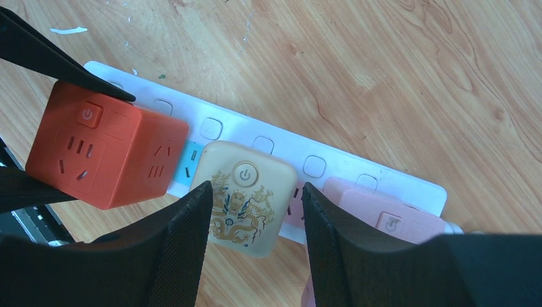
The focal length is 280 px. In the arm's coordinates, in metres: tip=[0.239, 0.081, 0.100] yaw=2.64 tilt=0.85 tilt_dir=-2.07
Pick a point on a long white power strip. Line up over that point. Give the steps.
Long white power strip: pixel (321, 162)
Spot straight below the gripper: (257, 187)
Error right in the picture: about 0.043 m
Error up in the picture: about 0.010 m
Picture right, in the arm's axes = (cos(yaw), sin(yaw)) = (cos(2.64), sin(2.64)) = (-0.877, 0.481)
Picture up, in the arm's axes = (-sin(yaw), cos(yaw)) = (-0.481, -0.877)
Move = error right * picture right + error up * picture up = 0.043 * (-0.877, 0.481) + 0.010 * (-0.481, -0.877) = (-0.043, 0.012) m
Goal = tip + move = (0.239, 0.081) + (-0.043, 0.012) = (0.196, 0.093) m
Length of the move = sqrt((-0.043)^2 + 0.012^2) = 0.045 m
Already lined up (within 0.02 m)? 0.045 >= 0.02, so no
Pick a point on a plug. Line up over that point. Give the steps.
Plug: pixel (106, 150)
Spot straight below the gripper: (257, 187)
Error right in the picture: about -0.083 m
Error up in the picture: about 0.020 m
Picture right, in the arm's axes = (cos(yaw), sin(yaw)) = (cos(2.64), sin(2.64)) = (-0.877, 0.481)
Picture up, in the arm's axes = (-sin(yaw), cos(yaw)) = (-0.481, -0.877)
Move = error right * picture right + error up * picture up = -0.083 * (-0.877, 0.481) + 0.020 * (-0.481, -0.877) = (0.063, -0.057) m
Goal = tip + move = (0.239, 0.081) + (0.063, -0.057) = (0.302, 0.024) m
Length of the move = sqrt(0.063^2 + (-0.057)^2) = 0.085 m
Already lined up (within 0.02 m)? 0.085 >= 0.02, so no
